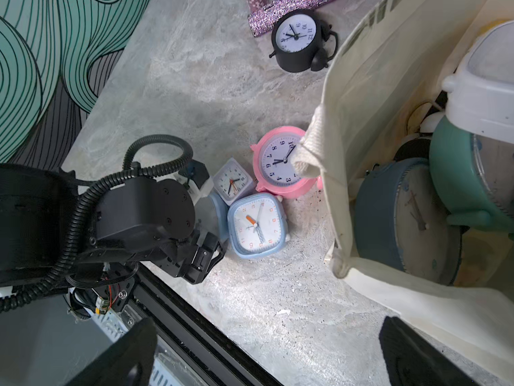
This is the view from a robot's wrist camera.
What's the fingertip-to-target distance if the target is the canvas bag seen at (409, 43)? 22.7 centimeters.
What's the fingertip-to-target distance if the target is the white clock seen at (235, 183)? 32.1 centimeters.
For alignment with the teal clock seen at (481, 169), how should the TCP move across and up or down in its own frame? 17.3 centimeters right, then 2.6 centimeters up.
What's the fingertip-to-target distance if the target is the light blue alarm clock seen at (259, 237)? 26.6 centimeters.
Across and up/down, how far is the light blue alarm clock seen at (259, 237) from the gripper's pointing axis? 0.9 centimeters left, then 12.2 centimeters down.
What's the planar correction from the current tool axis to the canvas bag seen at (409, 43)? 11.6 centimeters right, then 11.1 centimeters up.
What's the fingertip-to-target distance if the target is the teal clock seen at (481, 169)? 20.9 centimeters.
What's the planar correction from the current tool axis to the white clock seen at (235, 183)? 5.4 centimeters left, then 6.7 centimeters down.
